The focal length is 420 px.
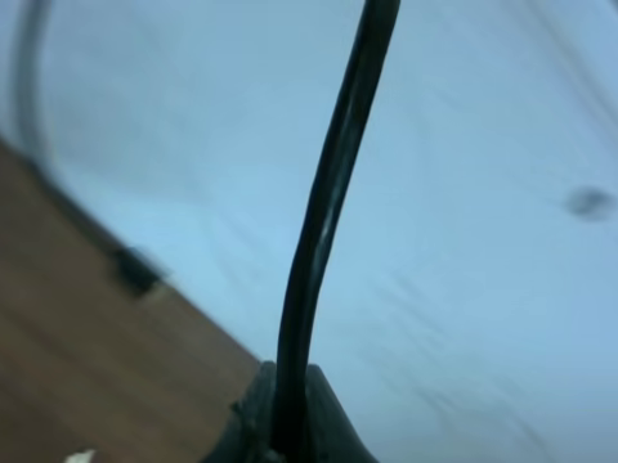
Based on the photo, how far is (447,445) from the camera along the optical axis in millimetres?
440

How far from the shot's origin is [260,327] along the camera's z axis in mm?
417

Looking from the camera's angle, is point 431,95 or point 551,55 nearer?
point 551,55

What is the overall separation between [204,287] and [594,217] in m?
0.320

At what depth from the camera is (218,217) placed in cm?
34.8

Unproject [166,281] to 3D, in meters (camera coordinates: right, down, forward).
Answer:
(-0.143, 0.050, 0.416)

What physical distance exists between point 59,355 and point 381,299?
261 millimetres

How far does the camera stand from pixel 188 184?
0.336 m

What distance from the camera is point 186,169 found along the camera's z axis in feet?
1.071

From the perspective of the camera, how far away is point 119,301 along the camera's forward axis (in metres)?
0.373

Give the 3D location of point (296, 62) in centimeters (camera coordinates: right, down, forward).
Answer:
(-0.7, -10.1, 24.9)

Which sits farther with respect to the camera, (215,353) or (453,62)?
(215,353)

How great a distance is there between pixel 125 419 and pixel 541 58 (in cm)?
37.8

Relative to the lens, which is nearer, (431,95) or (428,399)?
(431,95)

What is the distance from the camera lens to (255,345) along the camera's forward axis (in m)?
0.438

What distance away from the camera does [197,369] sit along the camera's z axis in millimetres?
395

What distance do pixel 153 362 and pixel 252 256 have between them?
13.2 cm

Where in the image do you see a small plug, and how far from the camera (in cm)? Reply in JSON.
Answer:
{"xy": [138, 269], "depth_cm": 40.1}
